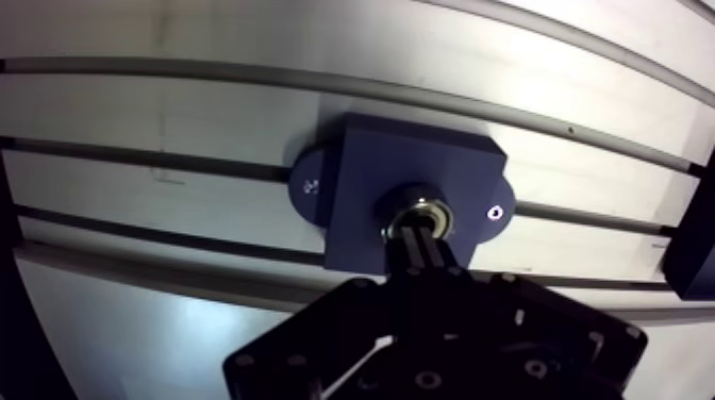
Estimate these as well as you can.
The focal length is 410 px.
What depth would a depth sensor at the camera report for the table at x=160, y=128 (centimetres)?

Around 19.2 cm

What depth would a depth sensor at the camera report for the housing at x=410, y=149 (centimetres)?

Around 17.4 cm

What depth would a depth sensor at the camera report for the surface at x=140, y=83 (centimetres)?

Around 18.0 cm

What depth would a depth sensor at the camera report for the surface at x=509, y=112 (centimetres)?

Around 19.5 cm

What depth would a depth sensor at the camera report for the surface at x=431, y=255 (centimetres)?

Around 14.9 cm

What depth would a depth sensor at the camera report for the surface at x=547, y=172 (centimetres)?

Around 20.4 cm

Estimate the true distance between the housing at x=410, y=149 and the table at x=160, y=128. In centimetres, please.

Around 12.5 cm

